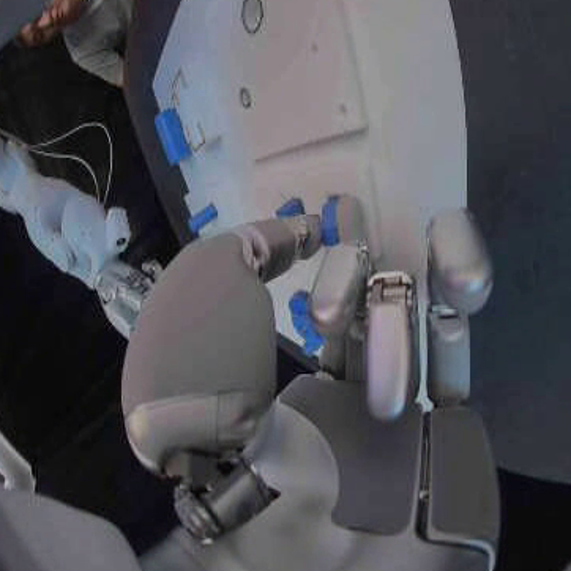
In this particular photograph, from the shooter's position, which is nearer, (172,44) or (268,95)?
(268,95)

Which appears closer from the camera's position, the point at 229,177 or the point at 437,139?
the point at 437,139

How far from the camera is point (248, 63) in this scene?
0.389 feet

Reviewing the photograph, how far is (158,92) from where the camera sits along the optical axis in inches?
10.30

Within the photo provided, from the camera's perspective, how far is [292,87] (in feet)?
0.355

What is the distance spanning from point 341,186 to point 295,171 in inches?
1.63

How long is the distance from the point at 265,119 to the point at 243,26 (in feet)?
0.193

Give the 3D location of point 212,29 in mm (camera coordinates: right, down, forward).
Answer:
(-67, -165, 121)

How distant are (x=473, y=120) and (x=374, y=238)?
0.081 metres

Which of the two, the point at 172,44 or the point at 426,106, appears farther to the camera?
the point at 172,44

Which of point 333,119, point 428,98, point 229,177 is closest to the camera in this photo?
point 428,98

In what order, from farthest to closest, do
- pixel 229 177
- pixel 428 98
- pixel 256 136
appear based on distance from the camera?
pixel 229 177
pixel 256 136
pixel 428 98

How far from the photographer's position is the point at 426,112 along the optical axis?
0.074 metres

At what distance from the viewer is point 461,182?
7.9cm

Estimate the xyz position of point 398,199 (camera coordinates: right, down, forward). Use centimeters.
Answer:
(6.5, -3.9, 10.9)

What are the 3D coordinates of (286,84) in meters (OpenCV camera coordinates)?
(-0.002, -0.099, 0.109)

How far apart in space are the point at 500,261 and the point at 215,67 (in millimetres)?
240

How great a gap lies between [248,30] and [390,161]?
0.390 feet

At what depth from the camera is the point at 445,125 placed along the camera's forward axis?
0.235 ft

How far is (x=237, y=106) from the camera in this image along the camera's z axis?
0.149 m

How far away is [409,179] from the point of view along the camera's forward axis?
3.89 inches

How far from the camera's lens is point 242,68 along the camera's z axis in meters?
0.124
